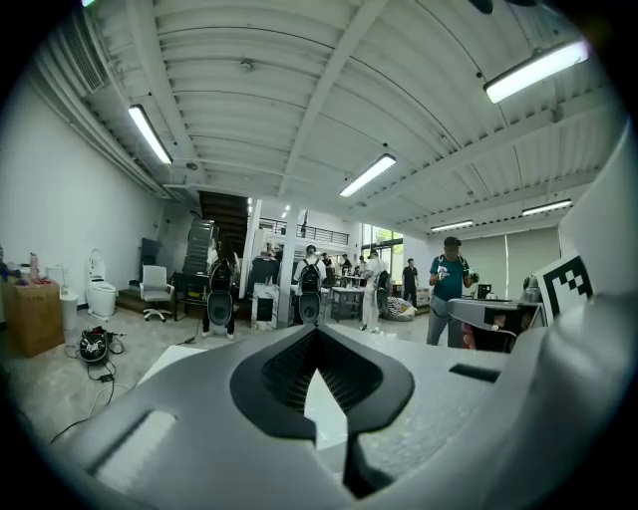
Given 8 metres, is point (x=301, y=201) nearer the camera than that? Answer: yes
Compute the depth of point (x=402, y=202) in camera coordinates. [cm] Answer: 308.6 centimetres
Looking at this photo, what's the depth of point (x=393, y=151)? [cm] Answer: 169.7 centimetres
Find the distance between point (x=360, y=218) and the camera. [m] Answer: 3.957 metres
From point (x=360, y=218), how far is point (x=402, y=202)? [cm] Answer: 118.5 centimetres
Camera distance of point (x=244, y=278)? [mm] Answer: 3053 millimetres
